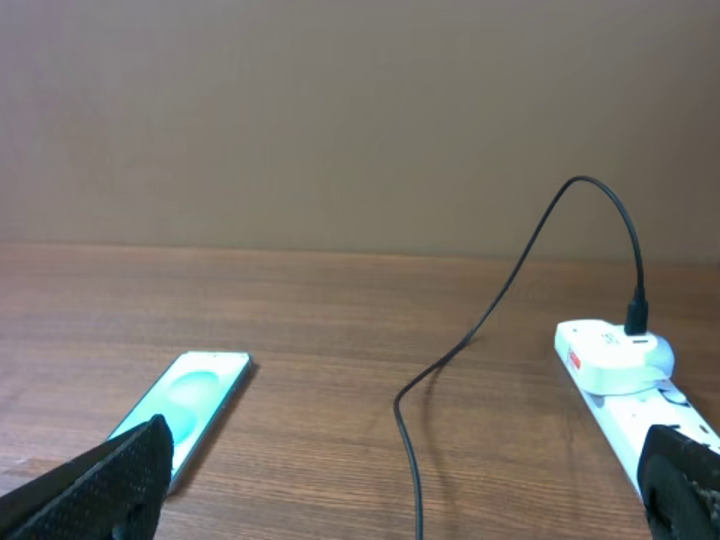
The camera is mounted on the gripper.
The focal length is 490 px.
Input: distance left right from fingers to the phone?
Output: Something like 0.174 m to the left.
Input: Project the fingertip-to-phone vector onto the approach axis: how long is it?
Output: The phone: 0.236 m.
